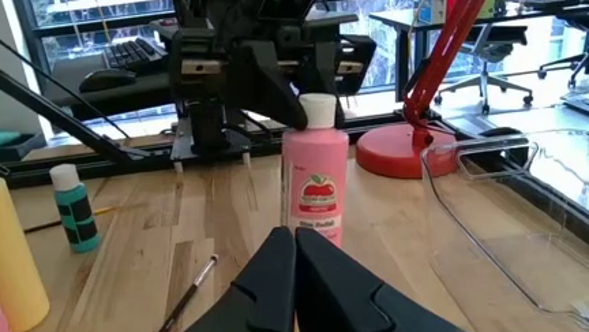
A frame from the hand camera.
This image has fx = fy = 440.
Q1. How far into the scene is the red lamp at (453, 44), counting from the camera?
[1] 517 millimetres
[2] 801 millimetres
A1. 1

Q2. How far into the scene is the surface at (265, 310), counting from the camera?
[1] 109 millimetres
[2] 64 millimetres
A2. 2

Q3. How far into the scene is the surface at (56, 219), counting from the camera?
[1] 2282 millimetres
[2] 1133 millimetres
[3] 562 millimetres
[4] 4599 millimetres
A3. 3

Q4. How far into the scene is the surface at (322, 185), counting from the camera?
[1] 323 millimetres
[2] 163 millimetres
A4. 1

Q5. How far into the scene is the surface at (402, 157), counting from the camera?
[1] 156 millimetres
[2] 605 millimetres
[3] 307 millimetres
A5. 2

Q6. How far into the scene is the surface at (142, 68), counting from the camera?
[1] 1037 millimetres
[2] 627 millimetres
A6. 1

